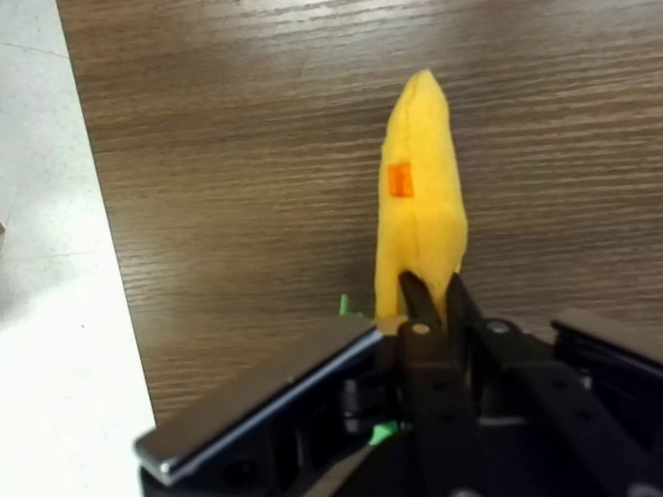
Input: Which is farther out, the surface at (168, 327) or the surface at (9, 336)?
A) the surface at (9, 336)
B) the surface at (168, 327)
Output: A)
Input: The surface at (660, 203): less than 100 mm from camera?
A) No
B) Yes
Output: A)
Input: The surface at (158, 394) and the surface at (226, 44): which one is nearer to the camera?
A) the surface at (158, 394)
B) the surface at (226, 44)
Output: B)
